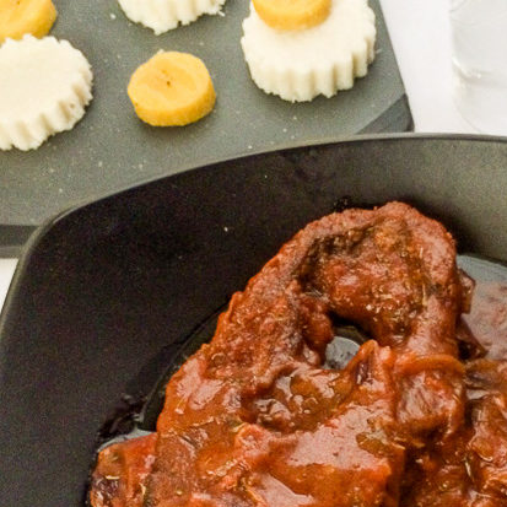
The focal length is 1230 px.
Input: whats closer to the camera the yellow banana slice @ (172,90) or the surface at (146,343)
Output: The surface at (146,343) is closest.
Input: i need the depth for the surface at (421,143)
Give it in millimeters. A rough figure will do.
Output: Maybe 364 millimeters.
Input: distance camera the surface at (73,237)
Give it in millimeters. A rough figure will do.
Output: About 350 millimeters.
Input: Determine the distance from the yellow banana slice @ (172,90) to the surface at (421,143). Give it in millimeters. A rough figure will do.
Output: Best guess: 132 millimeters.
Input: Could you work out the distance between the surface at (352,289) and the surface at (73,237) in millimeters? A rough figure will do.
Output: Roughly 81 millimeters in a straight line.
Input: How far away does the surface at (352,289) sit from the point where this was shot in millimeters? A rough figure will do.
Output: The depth is 354 millimeters.
